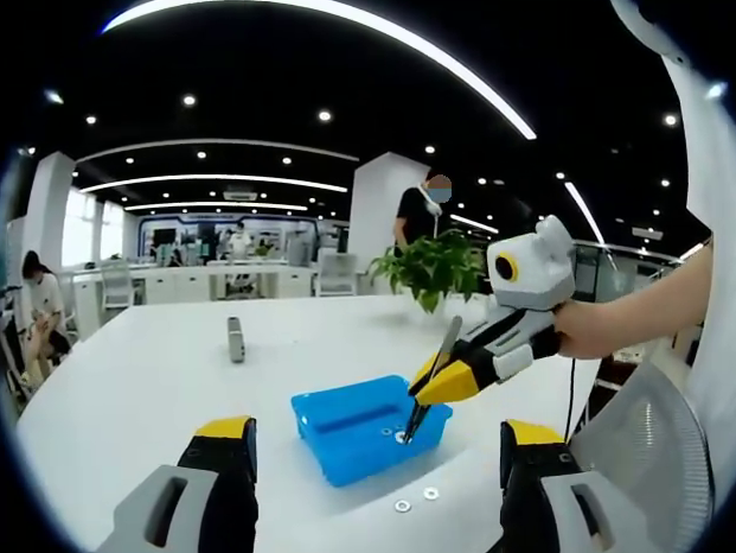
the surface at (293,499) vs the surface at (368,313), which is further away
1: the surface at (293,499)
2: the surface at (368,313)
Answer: 2
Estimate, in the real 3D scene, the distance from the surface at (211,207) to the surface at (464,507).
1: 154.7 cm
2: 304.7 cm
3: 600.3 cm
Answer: 3
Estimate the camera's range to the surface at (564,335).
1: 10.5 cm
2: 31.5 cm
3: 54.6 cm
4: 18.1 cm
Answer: 4
